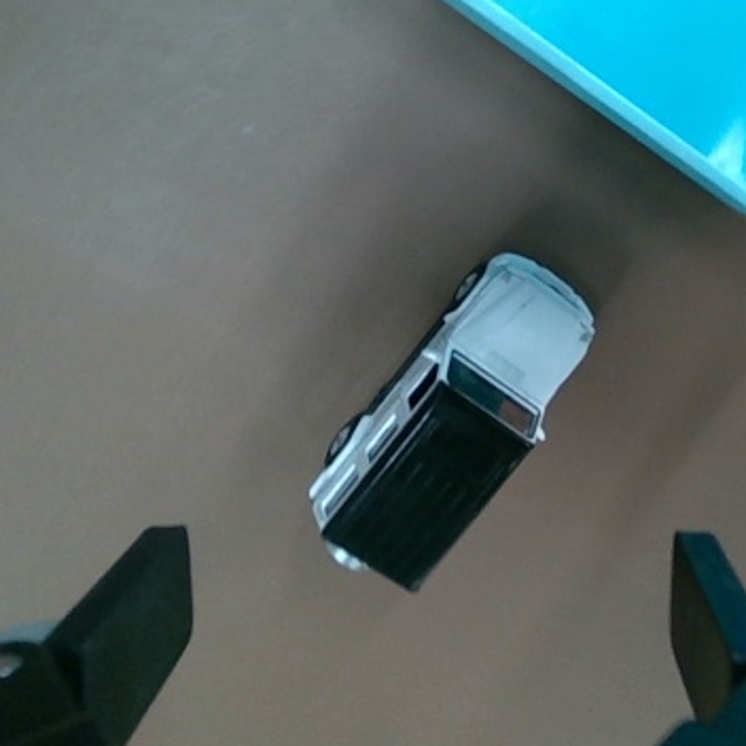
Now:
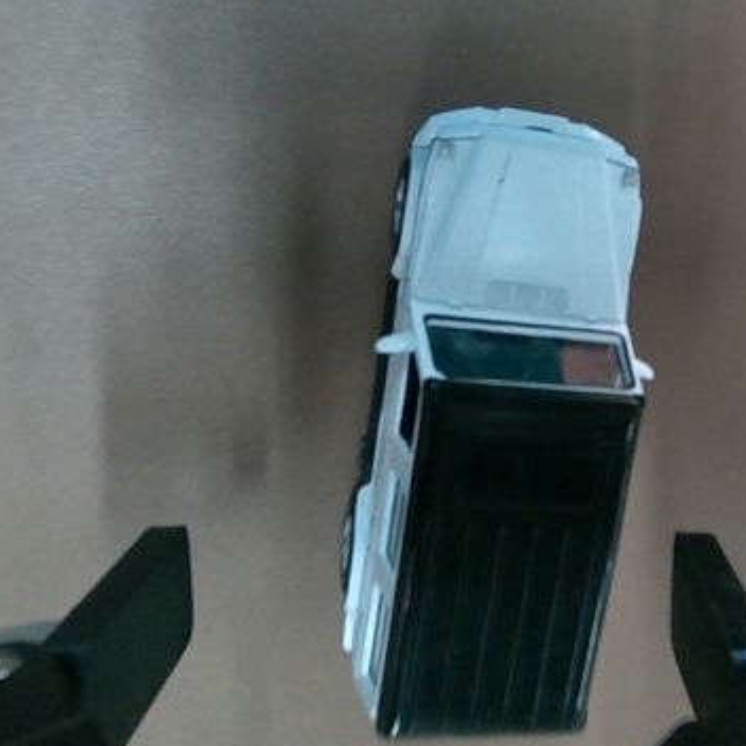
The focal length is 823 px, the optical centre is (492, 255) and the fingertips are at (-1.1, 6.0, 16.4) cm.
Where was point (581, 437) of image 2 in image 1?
[495, 448]
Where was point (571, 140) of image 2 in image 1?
[567, 303]
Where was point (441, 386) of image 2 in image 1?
[444, 387]
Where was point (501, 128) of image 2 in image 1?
[537, 279]
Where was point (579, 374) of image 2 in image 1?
[509, 417]
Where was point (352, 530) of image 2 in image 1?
[350, 434]
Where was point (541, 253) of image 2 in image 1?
[523, 350]
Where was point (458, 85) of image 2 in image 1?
[529, 241]
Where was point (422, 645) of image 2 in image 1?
[369, 503]
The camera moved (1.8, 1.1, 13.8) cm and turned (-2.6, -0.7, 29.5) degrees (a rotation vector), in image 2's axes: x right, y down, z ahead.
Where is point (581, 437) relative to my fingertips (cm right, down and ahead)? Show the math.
In image 1: (495, 448)
Lens distortion: small
With the camera's turn undone = (495, 448) rotated by (2.6, 0.7, -29.5) degrees = (589, 382)
Shift in y = 382 - 437 = -55 px
Pixels from centre = 382 - 255 = 127 px
Depth = (focal length * move down - pixels from centre * move ahead) / shift = (823 * 1.1 - 127 * 13.8) / (-55) = (905.3 - 1752.6) / (-55) = -847.3 / (-55) = 15.4 cm
Right of the camera = (x - centre x) * depth / focal length = (581 - 492) * 15.4 / 823 = 1.7 cm
Down from the camera = (y - centre y) * depth / focal length = (437 - 255) * 15.4 / 823 = 3.4 cm
Offset = (right, down, depth) - fingertips = (1.7, 3.4, 15.4) - (-1.1, 6.0, 16.4) = (2.8, -2.6, -1.0) cm
Is that point where the fingertips would close? no
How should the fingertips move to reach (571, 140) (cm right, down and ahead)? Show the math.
In image 1: (567, 303)
Lens distortion: small
With the camera's turn undone = (567, 303) rotated by (2.6, 0.7, -29.5) degrees = (581, 222)
Shift in y = 222 - 140 = 82 px
Pixels from centre = 222 - 255 = -33 px
Depth = (focal length * move down - pixels from centre * move ahead) / shift = (823 * 1.1 - (-33) * 13.8) / 82 = (905.3 - (-455.4)) / 82 = 1360.7 / 82 = 16.6 cm
Right of the camera = (x - centre x) * depth / focal length = (571 - 492) * 16.6 / 823 = 1.6 cm
Down from the camera = (y - centre y) * depth / focal length = (140 - 255) * 16.6 / 823 = -2.3 cm
Offset = (right, down, depth) - fingertips = (1.6, -2.3, 16.6) - (-1.1, 6.0, 16.4) = (2.7, -8.3, 0.2) cm
Is that point where the fingertips would close? no
